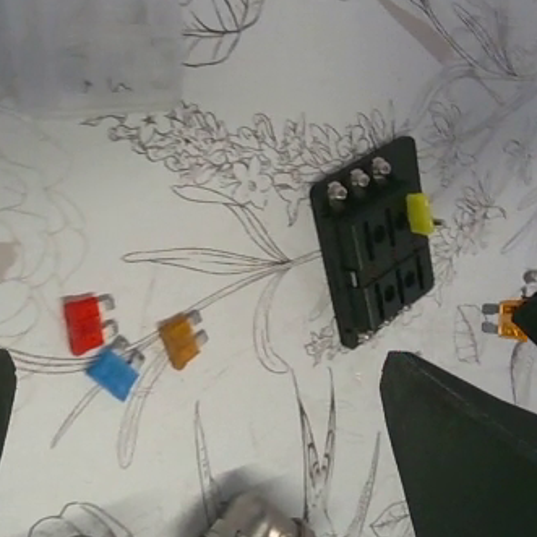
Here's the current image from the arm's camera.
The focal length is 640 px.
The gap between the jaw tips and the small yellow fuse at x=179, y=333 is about 10 centimetres.
